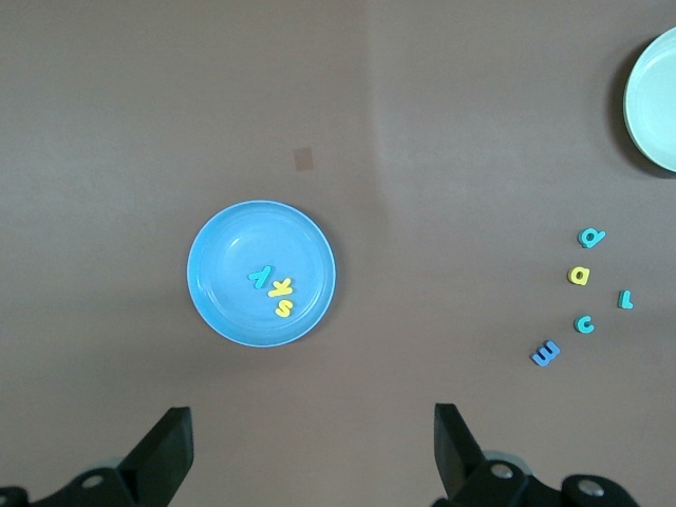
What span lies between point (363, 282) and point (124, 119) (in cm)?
39.3

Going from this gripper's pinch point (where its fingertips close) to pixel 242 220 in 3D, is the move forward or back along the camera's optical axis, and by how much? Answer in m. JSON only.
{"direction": "forward", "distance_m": 0.388}

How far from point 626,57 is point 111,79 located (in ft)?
2.278

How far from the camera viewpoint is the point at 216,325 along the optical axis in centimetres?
55.6

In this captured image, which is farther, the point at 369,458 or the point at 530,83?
the point at 369,458

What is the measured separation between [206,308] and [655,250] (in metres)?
0.637

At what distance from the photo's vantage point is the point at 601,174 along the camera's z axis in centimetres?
56.6

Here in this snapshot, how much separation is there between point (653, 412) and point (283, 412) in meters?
0.547

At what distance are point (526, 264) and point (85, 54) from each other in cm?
66.4

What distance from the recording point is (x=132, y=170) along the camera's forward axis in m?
0.554

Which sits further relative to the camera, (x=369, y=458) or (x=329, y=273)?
(x=369, y=458)

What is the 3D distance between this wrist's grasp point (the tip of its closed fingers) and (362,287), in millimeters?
415

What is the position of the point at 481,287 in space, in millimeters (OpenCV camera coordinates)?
(198, 42, 580)

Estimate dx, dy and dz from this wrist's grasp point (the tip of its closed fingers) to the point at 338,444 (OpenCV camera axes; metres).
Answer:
(0.006, 0.211, 0.435)

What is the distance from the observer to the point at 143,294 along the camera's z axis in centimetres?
57.1

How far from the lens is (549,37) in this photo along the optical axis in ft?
1.792

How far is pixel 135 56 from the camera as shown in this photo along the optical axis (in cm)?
53.8

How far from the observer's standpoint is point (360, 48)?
54.3cm

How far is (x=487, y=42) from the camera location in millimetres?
545

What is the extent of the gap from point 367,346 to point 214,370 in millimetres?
220

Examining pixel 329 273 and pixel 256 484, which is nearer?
pixel 329 273

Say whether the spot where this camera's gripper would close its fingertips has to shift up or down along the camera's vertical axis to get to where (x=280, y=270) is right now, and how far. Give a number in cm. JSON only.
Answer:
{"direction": "up", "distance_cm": 4.5}

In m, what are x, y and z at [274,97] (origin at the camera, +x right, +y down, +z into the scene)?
(-0.090, -0.215, 0.547)

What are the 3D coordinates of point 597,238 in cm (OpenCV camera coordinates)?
(35.9, -2.8, 56.9)

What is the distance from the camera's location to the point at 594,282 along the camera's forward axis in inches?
22.91
